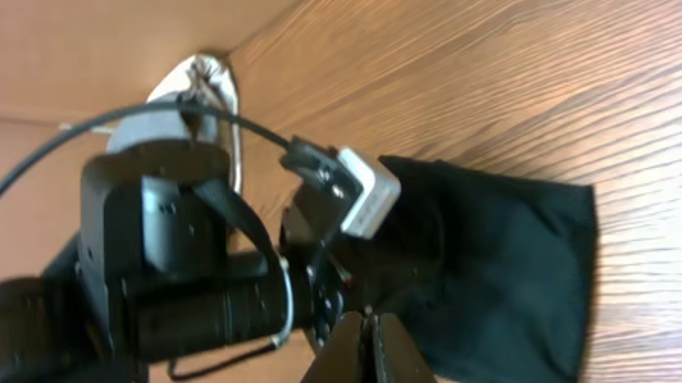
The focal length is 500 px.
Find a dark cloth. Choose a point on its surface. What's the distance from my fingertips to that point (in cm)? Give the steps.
Where the fingertips would meet: at (366, 340), depth ≈ 9.5 cm
Dark cloth: at (496, 321), depth ≈ 42.5 cm
Ahead = object depth − fingertip depth = 42.5 − 9.5 = 33.0 cm
Right of the fingertips ≈ 11.1 cm
Down from the fingertips ≈ 10.6 cm
Straight-line distance = √(ahead² + right² + down²) = √(33.0² + 11.1² + 10.6²) = 36.4 cm
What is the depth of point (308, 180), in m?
0.310
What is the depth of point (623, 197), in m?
0.386
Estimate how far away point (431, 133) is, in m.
0.518
